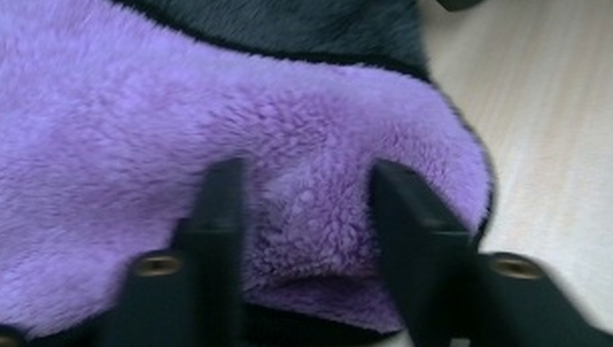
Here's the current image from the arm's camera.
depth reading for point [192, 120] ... 4.4 in
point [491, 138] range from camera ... 6.0 in
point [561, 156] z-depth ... 5.8 in
